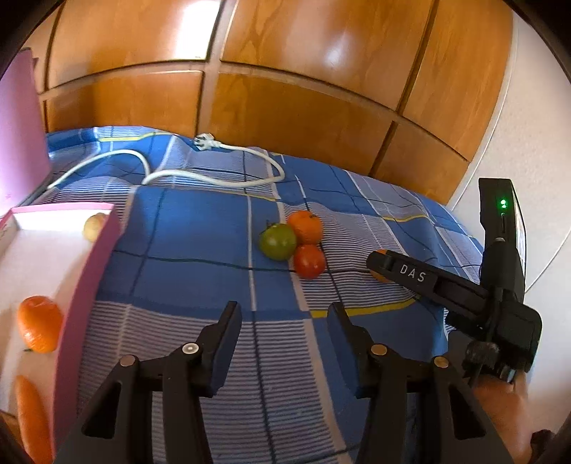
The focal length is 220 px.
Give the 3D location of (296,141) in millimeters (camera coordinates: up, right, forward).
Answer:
(209, 25, 396)

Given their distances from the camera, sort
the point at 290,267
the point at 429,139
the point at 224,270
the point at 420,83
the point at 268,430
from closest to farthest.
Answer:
1. the point at 268,430
2. the point at 224,270
3. the point at 290,267
4. the point at 420,83
5. the point at 429,139

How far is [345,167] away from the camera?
1.505 ft

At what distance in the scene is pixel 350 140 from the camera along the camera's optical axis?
1.344 feet

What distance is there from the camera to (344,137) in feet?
1.32

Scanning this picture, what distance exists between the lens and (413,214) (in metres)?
0.36

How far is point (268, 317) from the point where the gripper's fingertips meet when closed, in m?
0.04

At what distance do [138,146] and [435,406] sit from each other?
44.9 cm

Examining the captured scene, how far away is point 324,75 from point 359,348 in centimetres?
42.2

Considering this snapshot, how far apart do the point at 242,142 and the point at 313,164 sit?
14.0cm

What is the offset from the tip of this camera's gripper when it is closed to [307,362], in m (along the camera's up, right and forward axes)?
(-0.046, 0.017, 0.009)

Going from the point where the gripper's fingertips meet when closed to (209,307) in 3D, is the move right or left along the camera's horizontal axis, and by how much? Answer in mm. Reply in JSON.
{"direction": "left", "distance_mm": 54}

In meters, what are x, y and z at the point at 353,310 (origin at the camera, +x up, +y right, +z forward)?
(-0.057, 0.063, 0.184)

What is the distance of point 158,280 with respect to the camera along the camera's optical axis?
152 millimetres

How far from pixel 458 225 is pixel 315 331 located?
54.9cm

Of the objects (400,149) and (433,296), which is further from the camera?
(400,149)

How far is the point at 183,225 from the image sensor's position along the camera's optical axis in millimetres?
196

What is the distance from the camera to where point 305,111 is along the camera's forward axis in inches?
13.91

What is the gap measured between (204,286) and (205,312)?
0.02 metres

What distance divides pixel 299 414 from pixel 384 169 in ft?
1.74

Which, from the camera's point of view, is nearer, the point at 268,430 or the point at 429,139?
the point at 268,430

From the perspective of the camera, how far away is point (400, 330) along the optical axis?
0.579 feet

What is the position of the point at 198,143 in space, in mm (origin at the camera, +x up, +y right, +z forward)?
(188, -154, 342)

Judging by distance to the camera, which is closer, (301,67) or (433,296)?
(433,296)

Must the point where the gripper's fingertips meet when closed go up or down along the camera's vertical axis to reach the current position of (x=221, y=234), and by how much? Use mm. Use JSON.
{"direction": "up", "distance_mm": 48}

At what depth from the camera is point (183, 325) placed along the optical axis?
5.26 inches

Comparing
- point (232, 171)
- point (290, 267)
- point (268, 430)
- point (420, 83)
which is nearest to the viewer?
point (268, 430)
